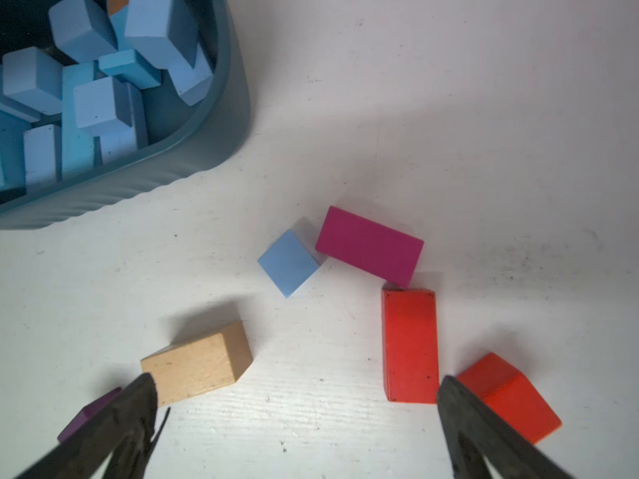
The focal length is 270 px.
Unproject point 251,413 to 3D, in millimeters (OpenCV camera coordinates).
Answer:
(-48, 113, 185)

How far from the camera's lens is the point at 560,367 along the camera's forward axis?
0.565 feet

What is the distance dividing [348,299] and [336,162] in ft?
0.287

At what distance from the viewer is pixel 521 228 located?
0.581ft

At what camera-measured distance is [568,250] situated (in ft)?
0.573

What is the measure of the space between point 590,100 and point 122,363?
357 mm

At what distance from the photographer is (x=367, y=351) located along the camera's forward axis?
18.1 centimetres

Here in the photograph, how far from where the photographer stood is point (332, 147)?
0.616 feet

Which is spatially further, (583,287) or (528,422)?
(583,287)

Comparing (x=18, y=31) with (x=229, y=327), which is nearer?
(x=229, y=327)

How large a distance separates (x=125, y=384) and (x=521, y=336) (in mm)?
274

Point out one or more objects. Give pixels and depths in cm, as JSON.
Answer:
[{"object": "pink block", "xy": [369, 246], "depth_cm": 16.8}, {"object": "table", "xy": [493, 125], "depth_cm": 18.1}]

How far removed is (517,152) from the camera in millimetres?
179

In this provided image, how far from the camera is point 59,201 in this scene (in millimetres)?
150

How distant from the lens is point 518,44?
7.18 inches

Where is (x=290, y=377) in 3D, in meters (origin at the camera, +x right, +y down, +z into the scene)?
(-0.021, 0.088, 0.184)

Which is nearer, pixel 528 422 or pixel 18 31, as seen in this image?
pixel 528 422

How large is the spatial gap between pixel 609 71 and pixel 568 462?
0.218 m
